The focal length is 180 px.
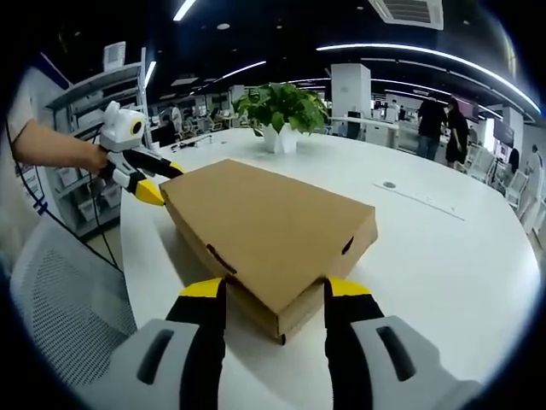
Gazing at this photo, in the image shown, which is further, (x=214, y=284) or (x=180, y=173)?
(x=180, y=173)

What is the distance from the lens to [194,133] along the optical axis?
17.398ft

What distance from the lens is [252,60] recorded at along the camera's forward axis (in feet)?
13.466

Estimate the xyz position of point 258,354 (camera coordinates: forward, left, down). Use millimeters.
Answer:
(128, 14, 147)

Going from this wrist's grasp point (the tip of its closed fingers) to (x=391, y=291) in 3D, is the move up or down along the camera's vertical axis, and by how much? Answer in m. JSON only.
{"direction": "down", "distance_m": 0.057}

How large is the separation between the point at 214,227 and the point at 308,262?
0.281 ft

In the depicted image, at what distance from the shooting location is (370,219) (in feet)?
0.513

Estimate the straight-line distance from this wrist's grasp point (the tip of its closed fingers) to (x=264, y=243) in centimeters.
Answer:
3.0

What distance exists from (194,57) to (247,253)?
535.3cm

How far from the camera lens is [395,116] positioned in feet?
12.798

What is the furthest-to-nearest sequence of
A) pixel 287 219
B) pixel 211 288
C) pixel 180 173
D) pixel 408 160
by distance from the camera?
pixel 408 160
pixel 180 173
pixel 287 219
pixel 211 288

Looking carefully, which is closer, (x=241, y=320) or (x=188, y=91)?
(x=241, y=320)

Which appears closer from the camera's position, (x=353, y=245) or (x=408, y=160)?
(x=353, y=245)

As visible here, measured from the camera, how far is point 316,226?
0.143m

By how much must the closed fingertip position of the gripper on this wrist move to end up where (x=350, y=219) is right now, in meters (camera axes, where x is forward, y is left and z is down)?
(0.021, -0.057, -0.040)

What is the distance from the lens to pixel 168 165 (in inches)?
11.27

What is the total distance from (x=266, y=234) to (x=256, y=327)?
108 millimetres

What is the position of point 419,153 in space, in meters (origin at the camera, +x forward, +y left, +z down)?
(1.932, -2.156, -0.718)

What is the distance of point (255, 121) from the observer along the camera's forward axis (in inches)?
26.12

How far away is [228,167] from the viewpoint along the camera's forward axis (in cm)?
27.9

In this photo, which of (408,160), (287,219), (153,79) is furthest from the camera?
(153,79)

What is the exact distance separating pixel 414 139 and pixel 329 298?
3.177 metres

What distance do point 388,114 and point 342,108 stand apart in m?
1.418

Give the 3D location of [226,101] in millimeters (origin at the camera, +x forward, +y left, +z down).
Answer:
(5955, 1787, -3856)

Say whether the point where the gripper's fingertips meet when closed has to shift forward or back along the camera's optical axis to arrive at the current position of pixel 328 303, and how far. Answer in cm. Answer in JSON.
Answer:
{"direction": "back", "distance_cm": 4.6}

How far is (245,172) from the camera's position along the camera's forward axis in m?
0.256

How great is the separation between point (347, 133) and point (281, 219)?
4635 mm
